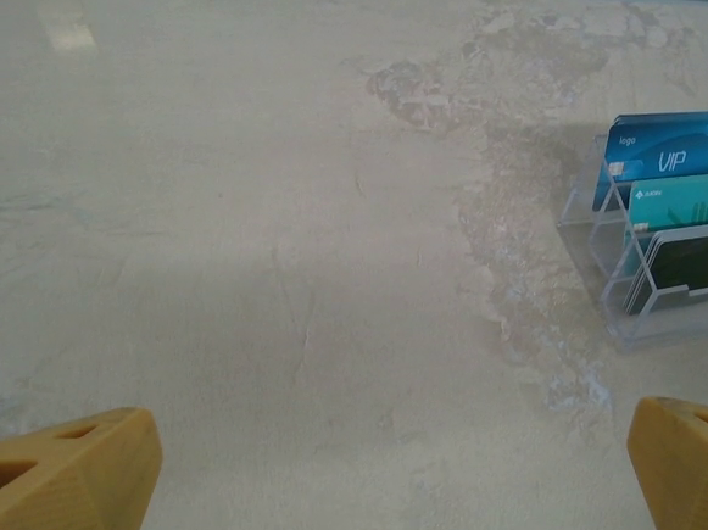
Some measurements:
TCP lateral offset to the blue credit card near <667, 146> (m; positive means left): -0.174
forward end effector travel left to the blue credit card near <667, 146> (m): 0.226
